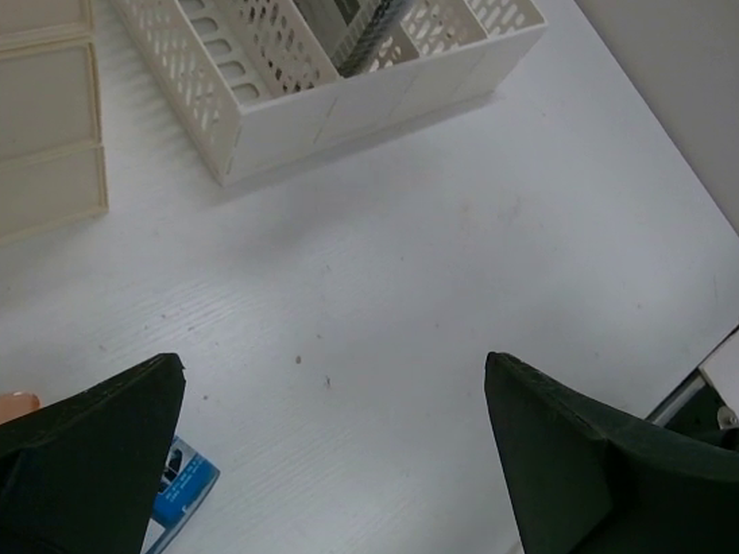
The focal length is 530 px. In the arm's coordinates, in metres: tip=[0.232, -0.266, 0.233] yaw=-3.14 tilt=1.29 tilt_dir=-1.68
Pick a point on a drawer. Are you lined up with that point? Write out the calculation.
Drawer: at (20, 104)
Spot straight below the gripper: (220, 451)
Offset right in the image ≈ -0.121 m
Offset up in the image ≈ 0.136 m
Image right, in the arm's axes = (cos(yaw), sin(yaw)) = (cos(-3.14), sin(-3.14)) = (-1.000, -0.002)
Image up, in the arm's axes = (-sin(yaw), cos(yaw)) = (0.002, -1.000)
Move = offset right * image right + offset up * image up = -0.121 * (-1.000, -0.002) + 0.136 * (0.002, -1.000) = (0.121, -0.136) m
New position = tip + move = (0.232, -0.266) + (0.121, -0.136) = (0.353, -0.402) m
Distance to move = sqrt(0.121^2 + (-0.136)^2) = 0.182 m
Lined up (within 0.02 m)? 0.182 >= 0.02, so no
